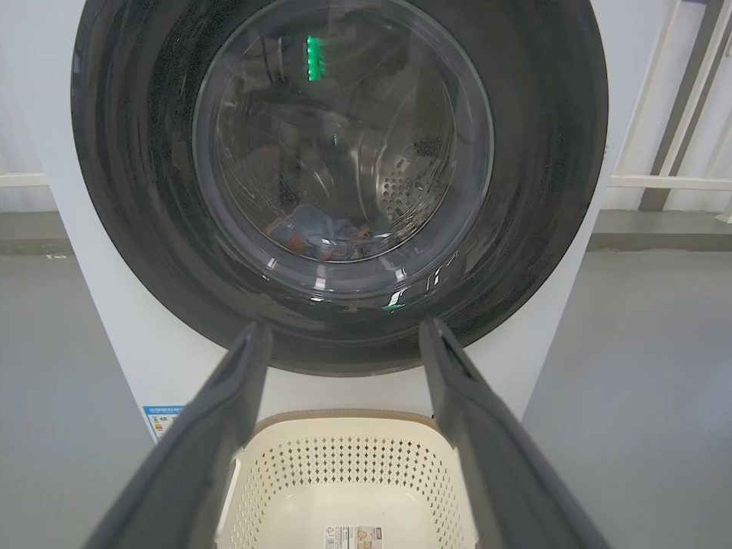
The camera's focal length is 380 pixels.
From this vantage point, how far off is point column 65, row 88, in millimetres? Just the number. 294
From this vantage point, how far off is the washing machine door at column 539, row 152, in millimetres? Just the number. 334
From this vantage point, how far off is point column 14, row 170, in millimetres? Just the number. 971
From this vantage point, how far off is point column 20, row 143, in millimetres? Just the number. 931
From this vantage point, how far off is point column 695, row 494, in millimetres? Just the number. 535
